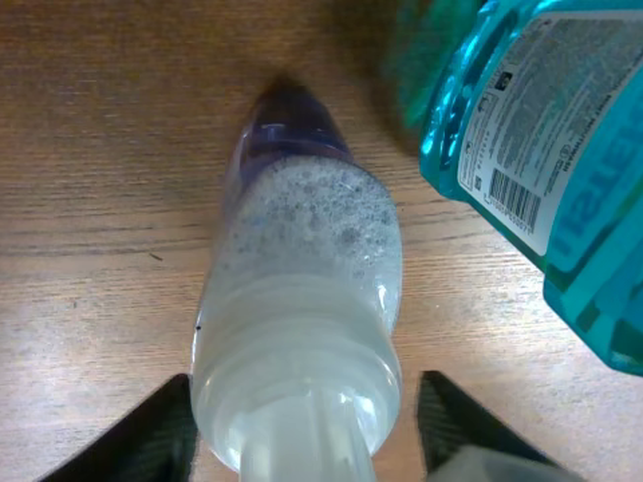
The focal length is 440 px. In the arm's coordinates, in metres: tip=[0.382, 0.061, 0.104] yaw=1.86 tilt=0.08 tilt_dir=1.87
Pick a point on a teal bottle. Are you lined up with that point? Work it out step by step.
Teal bottle: at (571, 114)
Going straight down, the gripper lands at: (290, 204)
Error right in the image ≈ 0.063 m
Error up in the image ≈ 0.055 m
Image right, in the arm's axes = (cos(yaw), sin(yaw)) = (cos(1.86), sin(1.86)) = (-0.285, 0.958)
Image up, in the arm's axes = (-sin(yaw), cos(yaw)) = (-0.958, -0.285)
Move = error right × image right + error up × image up = 0.063 × (-0.285, 0.958) + 0.055 × (-0.958, -0.285) = (-0.071, 0.045) m
Goal = tip + move = (0.382, 0.061) + (-0.071, 0.045) = (0.311, 0.106) m
Length of the move = √((-0.071)² + 0.045²) = 0.084 m
Lined up (within 0.02 m)? 0.084 ≥ 0.02, so no
